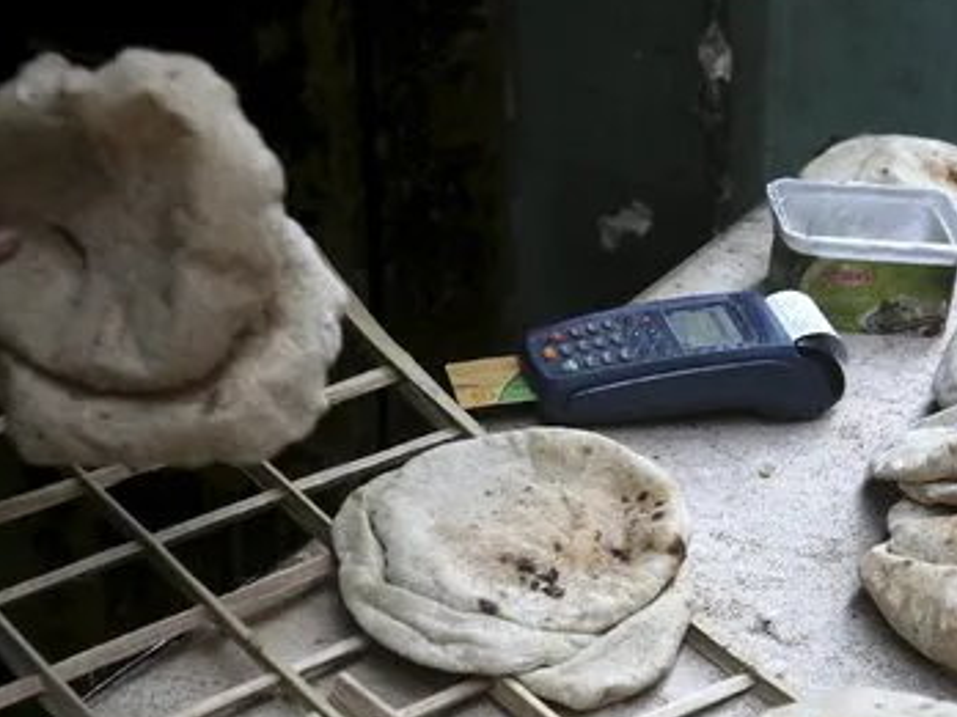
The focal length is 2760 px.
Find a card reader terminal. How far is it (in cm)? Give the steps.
Position in the image: (688, 361)
Endpoints: (523, 369), (842, 353)
Size in pixels = sqrt((842 - 523)^2 + (369 - 353)^2) = 319 px
Actual size ≈ 16.9 cm
Depth = focal length * actual size / size in pixels = 2760 * 16.9 / 319 = 146.2 cm
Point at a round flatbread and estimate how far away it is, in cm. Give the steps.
Position in the image: (133, 265)
Endpoints: (1, 89), (270, 457)
Size in pixels = sqrt((270 - 1)^2 + (457 - 89)^2) = 456 px
Actual size ≈ 20.8 cm
Depth = focal length * actual size / size in pixels = 2760 * 20.8 / 456 = 125.9 cm
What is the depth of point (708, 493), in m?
1.42
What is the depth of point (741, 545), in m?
1.39
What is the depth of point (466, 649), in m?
1.27
